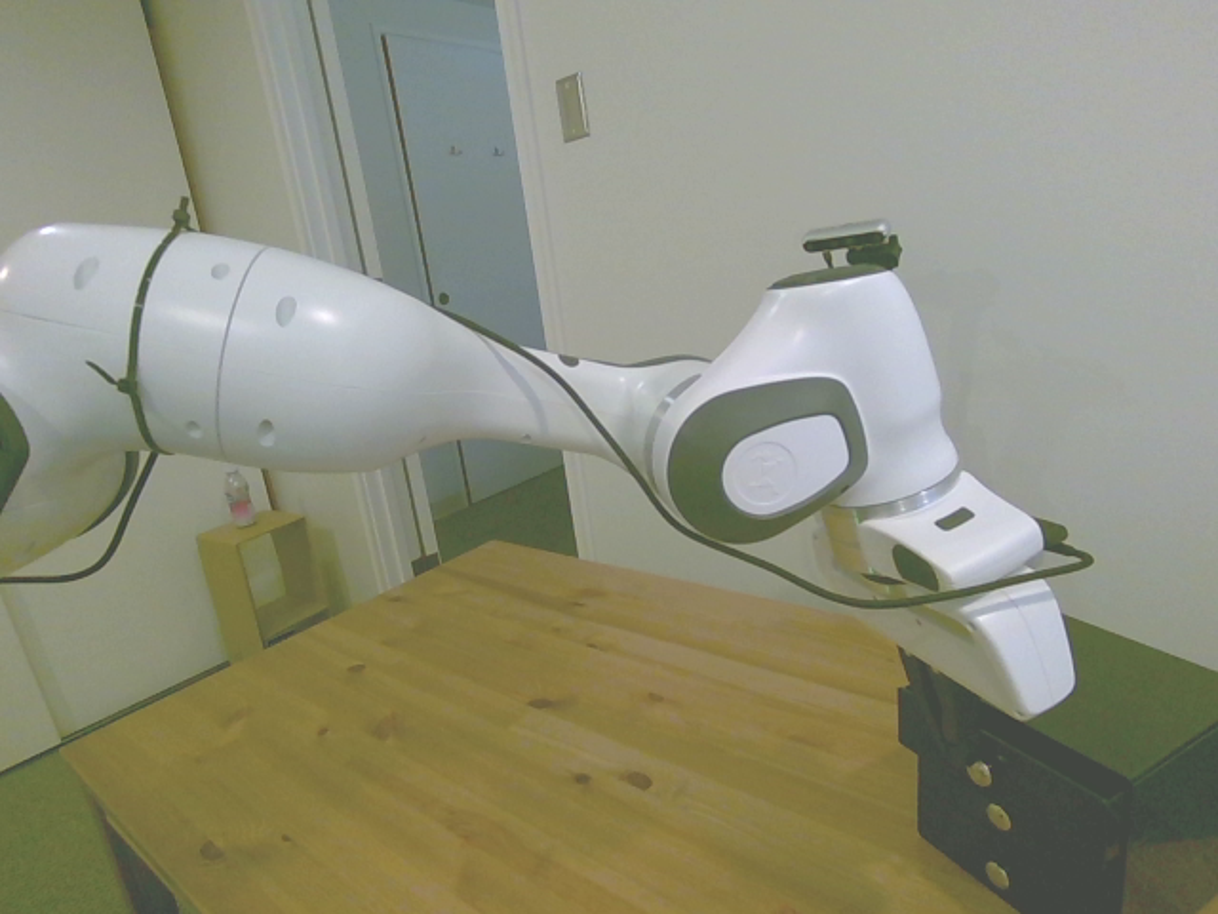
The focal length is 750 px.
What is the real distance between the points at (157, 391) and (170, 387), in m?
0.006
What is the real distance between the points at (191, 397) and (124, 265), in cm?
6.2
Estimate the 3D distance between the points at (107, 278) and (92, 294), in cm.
0.9
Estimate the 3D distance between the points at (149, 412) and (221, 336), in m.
0.05
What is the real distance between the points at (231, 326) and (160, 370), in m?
0.03
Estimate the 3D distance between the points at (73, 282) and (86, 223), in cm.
4.2
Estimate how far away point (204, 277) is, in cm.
32.6
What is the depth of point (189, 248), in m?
0.33
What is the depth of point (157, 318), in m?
0.32
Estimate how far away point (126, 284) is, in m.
0.32
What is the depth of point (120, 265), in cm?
32.0
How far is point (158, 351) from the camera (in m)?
0.32
